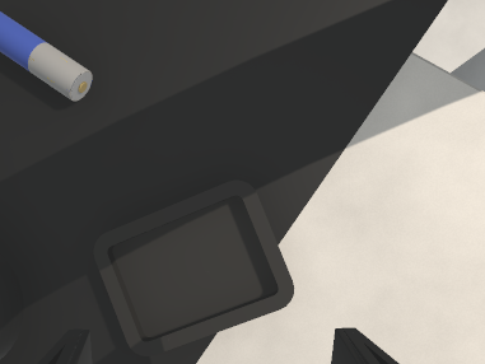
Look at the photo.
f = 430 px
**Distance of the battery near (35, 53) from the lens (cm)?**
About 22.0 cm.

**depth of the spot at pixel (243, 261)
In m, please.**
0.224 m, roughly.

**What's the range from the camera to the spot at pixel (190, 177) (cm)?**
Roughly 23.1 cm from the viewpoint.

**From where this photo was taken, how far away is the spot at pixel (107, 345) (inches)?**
I'd estimate 8.9 in.

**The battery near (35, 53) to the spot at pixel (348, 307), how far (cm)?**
Best guess: 20.9 cm.

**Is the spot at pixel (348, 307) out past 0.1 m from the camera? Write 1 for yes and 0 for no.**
1

